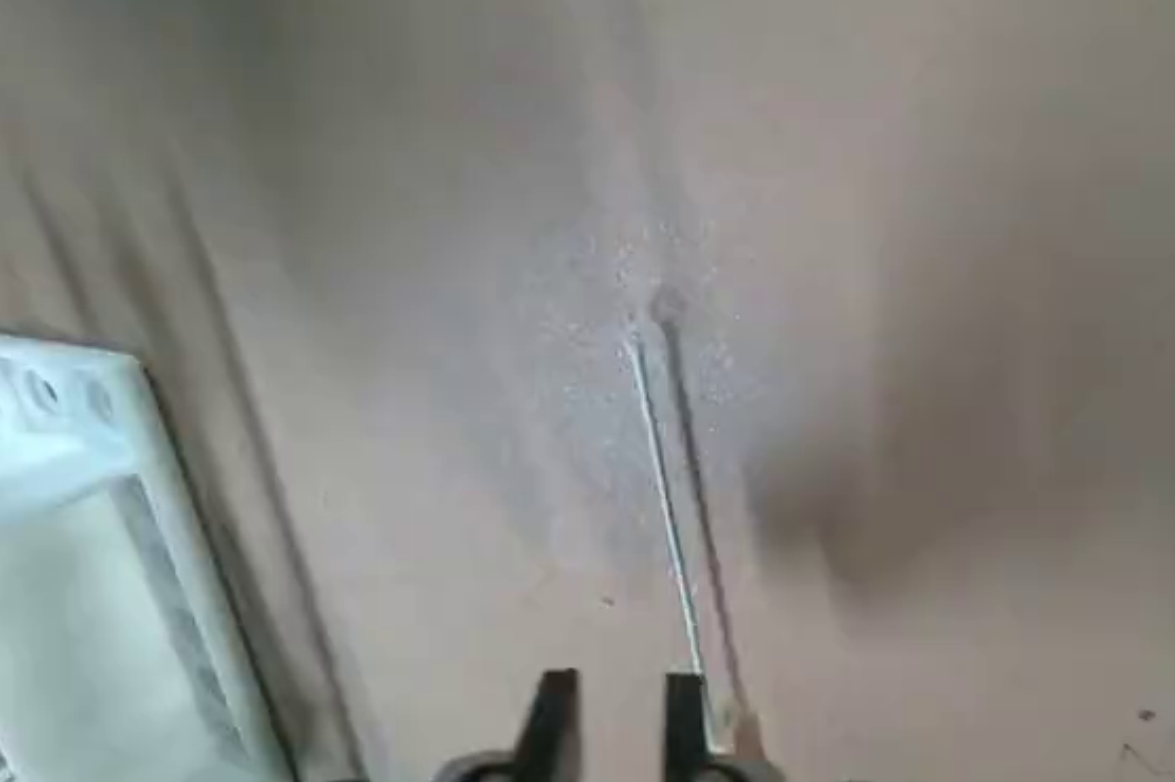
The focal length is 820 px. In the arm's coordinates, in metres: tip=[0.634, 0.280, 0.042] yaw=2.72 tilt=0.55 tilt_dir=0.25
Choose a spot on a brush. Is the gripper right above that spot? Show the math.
Brush: at (673, 489)
Going straight down, the gripper lands at: (703, 600)
Gap right in the picture ≈ -0.007 m
Gap up in the picture ≈ 0.028 m
Picture right, in the arm's axes = (cos(yaw), sin(yaw)) = (cos(2.72), sin(2.72)) = (-0.912, 0.409)
Picture up, in the arm's axes = (-sin(yaw), cos(yaw)) = (-0.409, -0.912)
Move = gap right * picture right + gap up * picture up = -0.007 * (-0.912, 0.409) + 0.028 * (-0.409, -0.912) = (-0.005, -0.028) m
Target = tip + move = (0.634, 0.280) + (-0.005, -0.028) = (0.629, 0.252) m
Length of the move = sqrt((-0.005)^2 + (-0.028)^2) = 0.028 m
Lined up (within 0.02 m)? 0.028 >= 0.02, so no
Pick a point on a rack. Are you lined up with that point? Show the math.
Rack: at (75, 594)
Going straight down, the gripper lands at: (703, 600)
Gap right in the picture ≈ -0.223 m
Gap up in the picture ≈ -0.054 m
Picture right, in the arm's axes = (cos(yaw), sin(yaw)) = (cos(2.72), sin(2.72)) = (-0.912, 0.409)
Picture up, in the arm's axes = (-sin(yaw), cos(yaw)) = (-0.409, -0.912)
Move = gap right * picture right + gap up * picture up = -0.223 * (-0.912, 0.409) + (-0.054) * (-0.409, -0.912) = (0.225, -0.042) m
Target = tip + move = (0.634, 0.280) + (0.225, -0.042) = (0.859, 0.238) m
Length of the move = sqrt(0.225^2 + (-0.042)^2) = 0.229 m
Lined up (within 0.02 m)? 0.229 >= 0.02, so no
